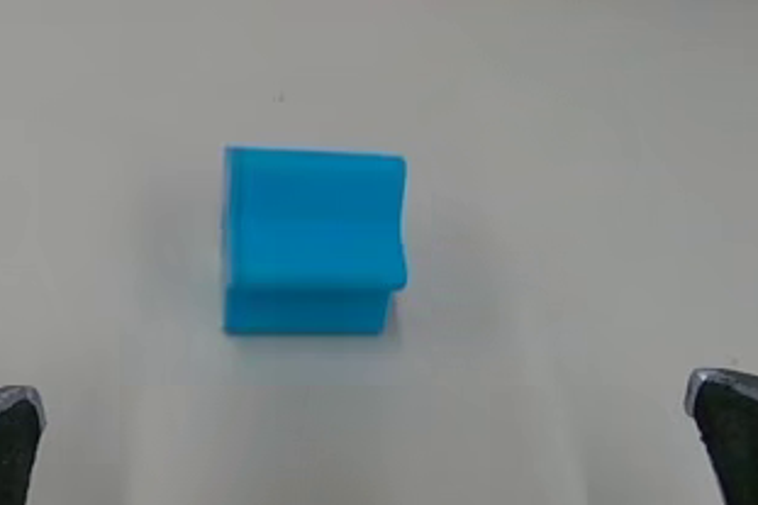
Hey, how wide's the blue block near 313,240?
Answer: Somewhere near 2.9 centimeters.
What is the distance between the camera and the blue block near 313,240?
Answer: Its depth is about 15.5 centimeters.
